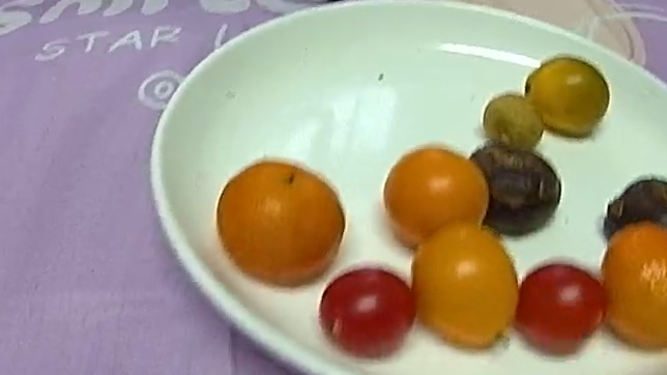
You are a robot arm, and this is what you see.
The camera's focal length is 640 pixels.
Input: If the photo were read like a map with north at the top, which of the red tomato near column 366, row 308 or the big orange near column 279, row 219 would be further south? Format: JSON
Output: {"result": "the red tomato"}
Input: Starting from the middle of the photo, should the arm slide left or right to touch the yellow-orange tomato near column 463, row 275? Format: JSON
Output: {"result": "right"}
Input: Starting your eye at the big orange near column 279, row 219 in the image and moving it to the yellow-orange tomato near column 463, row 275, does your gaze move right or left? Format: JSON
Output: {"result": "right"}
